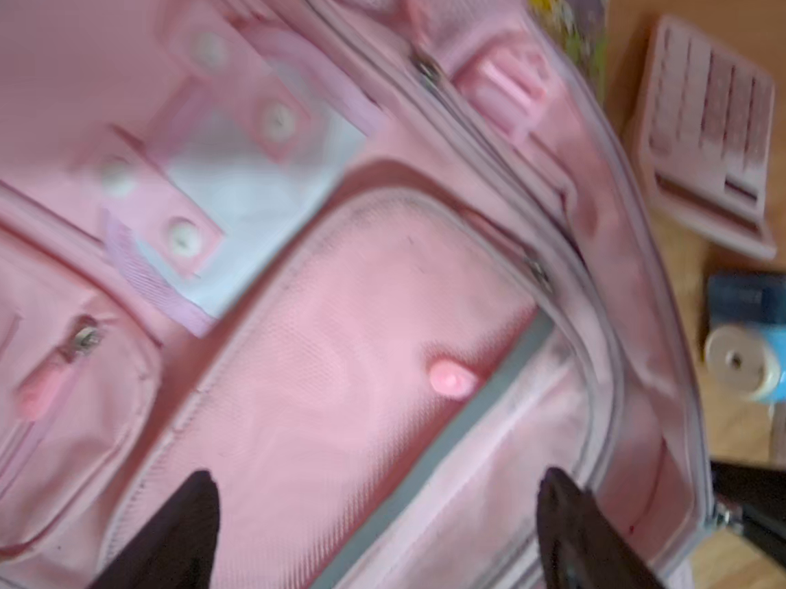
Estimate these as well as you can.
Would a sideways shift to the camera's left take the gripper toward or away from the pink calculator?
away from
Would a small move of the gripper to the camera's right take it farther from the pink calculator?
no
